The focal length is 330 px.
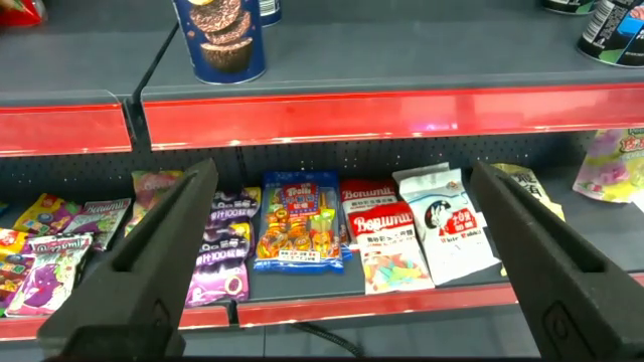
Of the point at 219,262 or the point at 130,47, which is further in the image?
the point at 219,262

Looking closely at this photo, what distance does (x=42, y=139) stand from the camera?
282 millimetres

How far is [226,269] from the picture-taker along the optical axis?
0.607 m

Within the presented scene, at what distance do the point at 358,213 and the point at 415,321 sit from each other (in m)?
0.476

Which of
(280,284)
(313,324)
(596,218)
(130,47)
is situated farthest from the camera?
(313,324)

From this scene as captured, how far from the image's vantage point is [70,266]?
0.604 meters

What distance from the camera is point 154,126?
0.915 ft

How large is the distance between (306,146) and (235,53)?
448mm

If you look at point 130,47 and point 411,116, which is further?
point 130,47

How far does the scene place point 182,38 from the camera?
0.355 metres

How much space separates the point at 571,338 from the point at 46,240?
2.658 ft

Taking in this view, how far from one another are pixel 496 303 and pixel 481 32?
48.7cm

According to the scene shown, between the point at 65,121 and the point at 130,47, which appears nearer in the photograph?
the point at 65,121

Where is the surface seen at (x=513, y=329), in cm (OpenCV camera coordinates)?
(54.9, 40.1, 94.3)

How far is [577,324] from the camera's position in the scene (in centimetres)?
7.6

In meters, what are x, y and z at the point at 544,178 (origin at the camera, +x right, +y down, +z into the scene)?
(0.534, -0.023, 0.787)

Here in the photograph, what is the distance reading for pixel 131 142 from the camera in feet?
0.944

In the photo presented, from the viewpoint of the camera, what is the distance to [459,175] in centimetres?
70.7

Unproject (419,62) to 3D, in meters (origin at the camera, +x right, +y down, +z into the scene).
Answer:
(0.092, -0.116, 0.307)

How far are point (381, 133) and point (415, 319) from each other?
0.817 metres

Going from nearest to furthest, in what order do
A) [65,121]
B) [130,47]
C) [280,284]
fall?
[65,121]
[130,47]
[280,284]

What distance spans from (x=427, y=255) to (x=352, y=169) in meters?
0.254

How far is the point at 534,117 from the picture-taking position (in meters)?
0.295
